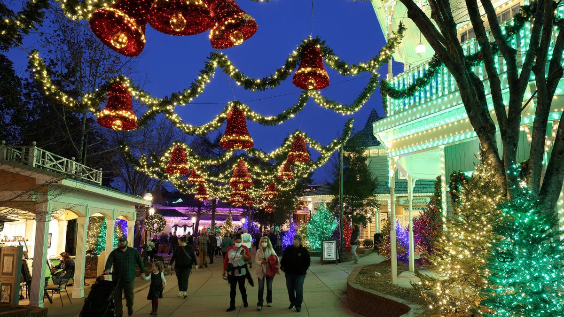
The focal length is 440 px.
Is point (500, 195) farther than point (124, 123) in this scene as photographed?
No

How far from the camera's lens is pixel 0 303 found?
10.3m

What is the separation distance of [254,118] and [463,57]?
1006 cm

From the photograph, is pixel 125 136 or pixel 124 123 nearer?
pixel 124 123

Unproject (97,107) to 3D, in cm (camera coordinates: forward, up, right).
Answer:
(998, 116, -419)

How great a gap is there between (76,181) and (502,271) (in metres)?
11.4

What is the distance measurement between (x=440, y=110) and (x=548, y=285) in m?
6.80

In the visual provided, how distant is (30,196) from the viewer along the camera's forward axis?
35.7 ft

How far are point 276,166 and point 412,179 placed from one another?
8.76 metres

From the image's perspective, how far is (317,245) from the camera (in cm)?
2823

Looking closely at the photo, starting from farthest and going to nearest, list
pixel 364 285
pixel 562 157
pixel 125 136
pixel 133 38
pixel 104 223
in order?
pixel 125 136, pixel 104 223, pixel 364 285, pixel 562 157, pixel 133 38

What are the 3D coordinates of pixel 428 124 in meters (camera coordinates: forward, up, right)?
(12.26, 0.94, 4.09)

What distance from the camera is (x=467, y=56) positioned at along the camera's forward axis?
29.1 ft

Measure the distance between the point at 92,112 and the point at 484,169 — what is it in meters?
9.34

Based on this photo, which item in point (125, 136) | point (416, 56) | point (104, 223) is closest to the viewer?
point (416, 56)

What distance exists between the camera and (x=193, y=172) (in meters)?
23.5

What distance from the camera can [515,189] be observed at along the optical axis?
5.42 m

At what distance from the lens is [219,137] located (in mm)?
56812

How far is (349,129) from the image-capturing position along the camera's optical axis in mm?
20844

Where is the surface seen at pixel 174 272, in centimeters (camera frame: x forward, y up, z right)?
(2144, -554, -525)

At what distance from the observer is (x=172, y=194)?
7225 cm

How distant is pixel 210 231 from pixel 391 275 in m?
36.6

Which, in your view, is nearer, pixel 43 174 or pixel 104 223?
pixel 43 174
